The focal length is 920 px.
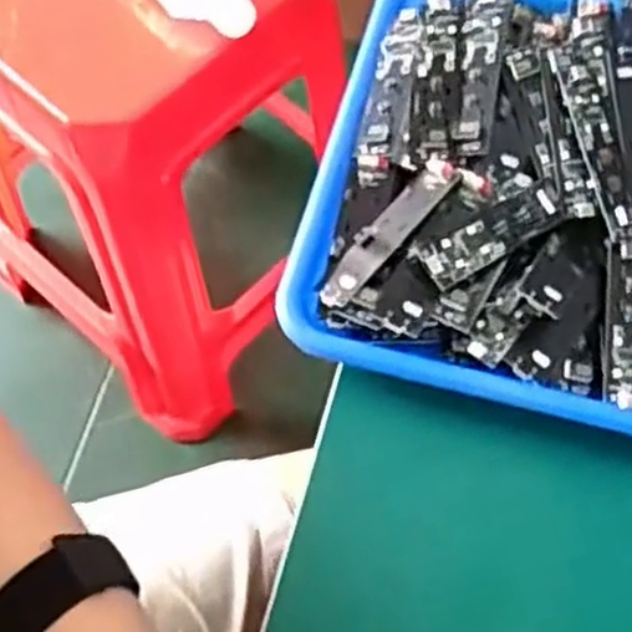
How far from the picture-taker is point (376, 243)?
0.454 meters

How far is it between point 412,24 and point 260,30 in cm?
33.5

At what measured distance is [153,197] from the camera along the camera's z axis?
0.861 metres

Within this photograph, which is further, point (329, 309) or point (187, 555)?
point (187, 555)

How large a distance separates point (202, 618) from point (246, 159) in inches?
36.05

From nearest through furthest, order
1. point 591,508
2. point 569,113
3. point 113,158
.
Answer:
1. point 591,508
2. point 569,113
3. point 113,158

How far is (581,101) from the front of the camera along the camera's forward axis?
46.6 cm

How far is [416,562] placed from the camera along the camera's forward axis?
41.9cm

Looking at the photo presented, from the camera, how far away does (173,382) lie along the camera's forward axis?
1.120m

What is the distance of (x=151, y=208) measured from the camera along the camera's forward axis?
0.870m

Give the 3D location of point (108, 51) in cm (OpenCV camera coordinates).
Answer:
(-17.9, -22.9, 81.9)

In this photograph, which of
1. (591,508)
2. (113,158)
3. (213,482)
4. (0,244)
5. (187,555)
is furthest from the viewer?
(0,244)

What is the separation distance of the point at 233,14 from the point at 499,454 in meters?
0.498

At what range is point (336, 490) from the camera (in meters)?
0.426

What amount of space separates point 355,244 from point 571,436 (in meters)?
0.139

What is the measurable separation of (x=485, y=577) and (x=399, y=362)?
0.348 ft

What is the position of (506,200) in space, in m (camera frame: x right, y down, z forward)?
(0.094, -0.056, 0.448)

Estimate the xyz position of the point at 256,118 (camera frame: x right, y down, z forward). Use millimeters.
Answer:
(-85, -287, 1358)

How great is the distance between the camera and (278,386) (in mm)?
1214

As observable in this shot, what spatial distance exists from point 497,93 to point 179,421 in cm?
80.1

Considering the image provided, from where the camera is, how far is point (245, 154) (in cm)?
138.3

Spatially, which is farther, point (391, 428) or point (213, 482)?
point (213, 482)

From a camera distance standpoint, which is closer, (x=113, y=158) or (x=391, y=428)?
(x=391, y=428)
